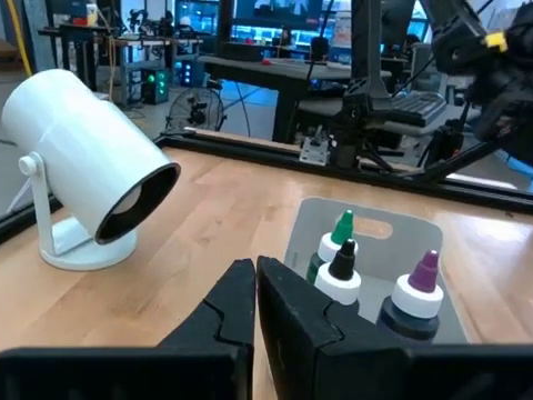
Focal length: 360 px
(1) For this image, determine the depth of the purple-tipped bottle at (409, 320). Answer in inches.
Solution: The depth is 8.9 inches.
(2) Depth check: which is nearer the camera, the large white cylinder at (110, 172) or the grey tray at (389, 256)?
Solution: The large white cylinder is closer to the camera.
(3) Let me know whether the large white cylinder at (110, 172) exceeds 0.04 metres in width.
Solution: Yes
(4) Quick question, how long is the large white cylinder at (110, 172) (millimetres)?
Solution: About 173 millimetres, I think.
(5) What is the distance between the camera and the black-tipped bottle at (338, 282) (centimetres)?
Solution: Looks like 23.1 centimetres.
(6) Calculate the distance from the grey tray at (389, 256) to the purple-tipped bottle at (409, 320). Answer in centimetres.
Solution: Best guess: 17.7 centimetres.
